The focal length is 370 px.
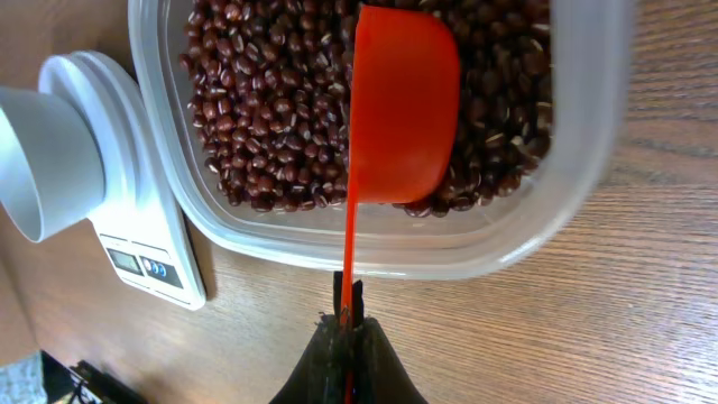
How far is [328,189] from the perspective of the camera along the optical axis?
14.2 cm

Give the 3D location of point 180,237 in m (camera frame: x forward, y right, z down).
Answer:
(0.297, -0.144, 0.029)

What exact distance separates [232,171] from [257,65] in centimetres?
4.7

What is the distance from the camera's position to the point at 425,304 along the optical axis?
0.192 m

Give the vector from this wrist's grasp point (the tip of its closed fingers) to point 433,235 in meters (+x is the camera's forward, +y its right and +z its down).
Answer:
(0.005, 0.022, -0.026)

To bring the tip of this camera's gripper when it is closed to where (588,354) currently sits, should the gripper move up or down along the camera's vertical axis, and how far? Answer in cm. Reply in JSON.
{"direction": "down", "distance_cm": 2.9}

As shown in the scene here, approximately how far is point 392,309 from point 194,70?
0.511 ft

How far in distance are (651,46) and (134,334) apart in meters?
0.570

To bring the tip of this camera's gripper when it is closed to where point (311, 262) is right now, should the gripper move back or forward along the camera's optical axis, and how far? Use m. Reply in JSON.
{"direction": "forward", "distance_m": 0.025}

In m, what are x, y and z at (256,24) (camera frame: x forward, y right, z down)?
(0.134, -0.037, -0.066)

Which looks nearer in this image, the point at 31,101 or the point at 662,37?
the point at 662,37

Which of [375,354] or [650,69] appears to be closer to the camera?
[375,354]

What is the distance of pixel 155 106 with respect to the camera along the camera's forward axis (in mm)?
151

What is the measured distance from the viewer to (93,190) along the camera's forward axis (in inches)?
10.91

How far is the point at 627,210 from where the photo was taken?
0.426ft

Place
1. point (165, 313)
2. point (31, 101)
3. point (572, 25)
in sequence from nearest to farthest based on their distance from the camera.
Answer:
point (572, 25) → point (31, 101) → point (165, 313)

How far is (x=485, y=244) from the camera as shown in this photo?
0.088 metres

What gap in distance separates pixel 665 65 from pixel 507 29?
57 millimetres

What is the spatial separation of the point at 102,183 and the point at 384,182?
0.898ft

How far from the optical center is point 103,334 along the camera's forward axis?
0.552m

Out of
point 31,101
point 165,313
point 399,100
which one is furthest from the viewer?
point 165,313

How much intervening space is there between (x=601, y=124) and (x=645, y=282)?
100 mm

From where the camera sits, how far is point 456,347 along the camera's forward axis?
0.618ft

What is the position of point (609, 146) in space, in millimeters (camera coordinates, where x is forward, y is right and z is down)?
(69, 49, -11)

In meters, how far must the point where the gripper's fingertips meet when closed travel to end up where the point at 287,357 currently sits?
0.212

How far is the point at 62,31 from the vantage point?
0.348m

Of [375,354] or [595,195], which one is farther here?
[595,195]
